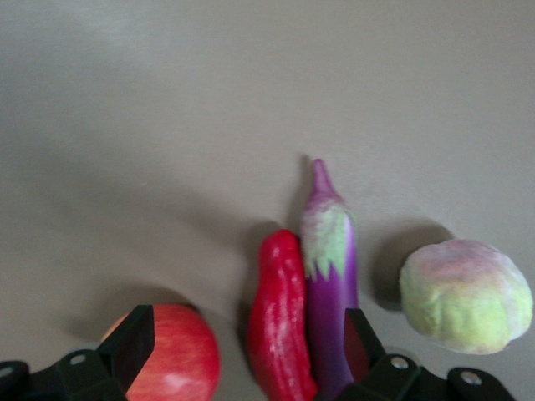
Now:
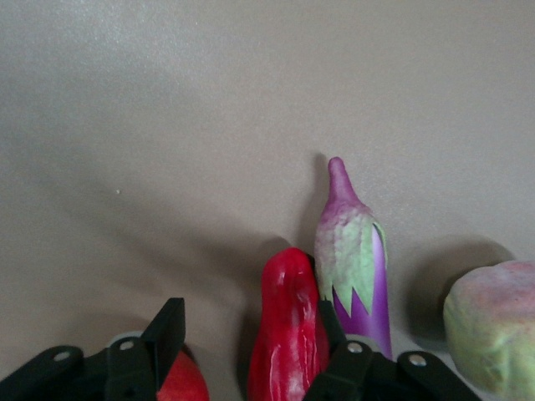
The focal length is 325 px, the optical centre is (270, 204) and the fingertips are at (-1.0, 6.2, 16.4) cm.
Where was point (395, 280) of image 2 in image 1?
[364, 254]
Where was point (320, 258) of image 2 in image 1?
[304, 237]
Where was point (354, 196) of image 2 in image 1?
[331, 189]
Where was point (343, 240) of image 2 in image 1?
[322, 223]
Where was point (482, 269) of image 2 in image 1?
[429, 246]
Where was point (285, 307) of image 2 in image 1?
[277, 275]
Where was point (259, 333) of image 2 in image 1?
[257, 295]
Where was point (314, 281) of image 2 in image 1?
[300, 255]
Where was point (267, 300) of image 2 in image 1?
[263, 269]
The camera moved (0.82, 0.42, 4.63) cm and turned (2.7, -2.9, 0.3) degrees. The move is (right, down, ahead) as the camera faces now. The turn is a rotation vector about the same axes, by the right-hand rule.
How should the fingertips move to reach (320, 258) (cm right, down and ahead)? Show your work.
In image 1: (304, 237)
Lens distortion: small
Corrected for the turn = (304, 237) rotated by (-2.7, 2.9, -0.3) degrees = (321, 253)
Shift in y = 253 - 258 = -5 px, too small to triangulate
Estimated depth ≈ 16.3 cm
Right of the camera = (x - centre x) · depth / focal length = (320 - 270) · 16.3 / 325 = 2.5 cm
Down from the camera = (y - centre y) · depth / focal length = (258 - 204) · 16.3 / 325 = 2.7 cm
From the fingertips = (right, down, depth) - fingertips = (2.5, 2.7, 16.3) - (-1.0, 6.2, 16.4) = (3.5, -3.5, -0.1) cm
Would closing now pinch that exact spot? no
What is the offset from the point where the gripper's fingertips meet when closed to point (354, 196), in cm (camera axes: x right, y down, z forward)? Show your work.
In image 1: (331, 189)
Lens distortion: small
Corrected for the turn = (331, 189) rotated by (-2.7, 2.9, -0.3) degrees = (348, 204)
Shift in y = 204 - 196 = 8 px, too small to triangulate
Estimated depth ≈ 16.4 cm
Right of the camera = (x - centre x) · depth / focal length = (354 - 270) · 16.4 / 325 = 4.2 cm
Down from the camera = (y - centre y) · depth / focal length = (196 - 204) · 16.4 / 325 = -0.4 cm
From the fingertips = (right, down, depth) - fingertips = (4.2, -0.4, 16.4) - (-1.0, 6.2, 16.4) = (5.2, -6.6, 0.0) cm
Would closing now pinch that exact spot? no
